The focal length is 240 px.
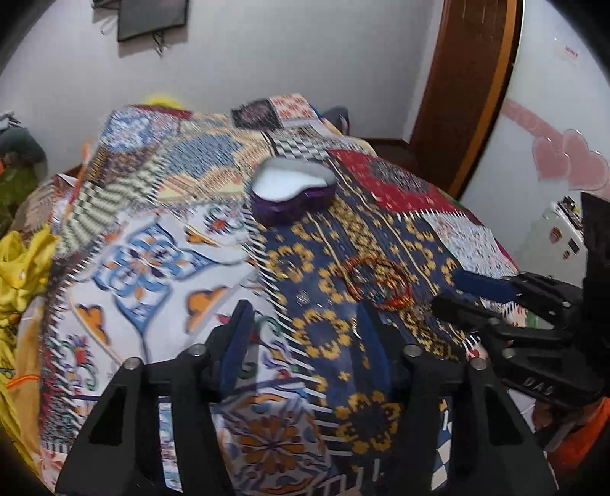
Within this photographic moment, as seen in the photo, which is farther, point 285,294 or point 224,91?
point 224,91

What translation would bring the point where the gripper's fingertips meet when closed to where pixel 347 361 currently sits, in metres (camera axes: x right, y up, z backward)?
(0.028, -0.042, -0.010)

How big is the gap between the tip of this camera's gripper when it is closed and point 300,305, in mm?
47

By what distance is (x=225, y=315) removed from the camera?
135 millimetres

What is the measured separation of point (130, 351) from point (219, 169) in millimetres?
257

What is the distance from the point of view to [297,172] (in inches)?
11.11

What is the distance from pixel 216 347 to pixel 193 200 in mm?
220

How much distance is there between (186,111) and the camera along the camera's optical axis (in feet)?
2.141

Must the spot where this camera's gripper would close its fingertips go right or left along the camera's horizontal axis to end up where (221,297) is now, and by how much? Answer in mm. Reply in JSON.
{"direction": "left", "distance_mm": 56}

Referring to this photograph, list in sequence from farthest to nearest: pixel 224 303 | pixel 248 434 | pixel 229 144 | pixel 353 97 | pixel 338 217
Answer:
pixel 353 97, pixel 229 144, pixel 338 217, pixel 224 303, pixel 248 434

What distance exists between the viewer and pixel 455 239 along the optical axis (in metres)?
0.234

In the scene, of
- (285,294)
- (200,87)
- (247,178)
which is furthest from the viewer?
(200,87)

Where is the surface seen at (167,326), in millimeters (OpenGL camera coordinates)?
(-86, -50, -122)

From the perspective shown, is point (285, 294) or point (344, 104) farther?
point (344, 104)

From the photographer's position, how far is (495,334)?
87 millimetres

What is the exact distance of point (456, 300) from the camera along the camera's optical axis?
12.4 centimetres

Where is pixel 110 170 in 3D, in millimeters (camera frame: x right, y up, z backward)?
(-416, 161, -349)

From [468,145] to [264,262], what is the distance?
6.234ft

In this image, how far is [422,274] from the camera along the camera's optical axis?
0.201 m

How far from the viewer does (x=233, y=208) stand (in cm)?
25.9

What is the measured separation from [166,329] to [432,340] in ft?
0.619

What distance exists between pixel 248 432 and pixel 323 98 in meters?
1.775

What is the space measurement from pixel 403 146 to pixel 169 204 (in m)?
2.347

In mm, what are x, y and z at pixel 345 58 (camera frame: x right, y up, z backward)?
(275, 1309, -1238)

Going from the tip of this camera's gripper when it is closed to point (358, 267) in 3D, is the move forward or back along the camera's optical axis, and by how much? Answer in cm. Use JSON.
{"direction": "forward", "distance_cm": 7.4}

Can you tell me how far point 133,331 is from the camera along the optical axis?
11.5 cm

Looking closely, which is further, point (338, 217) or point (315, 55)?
point (315, 55)
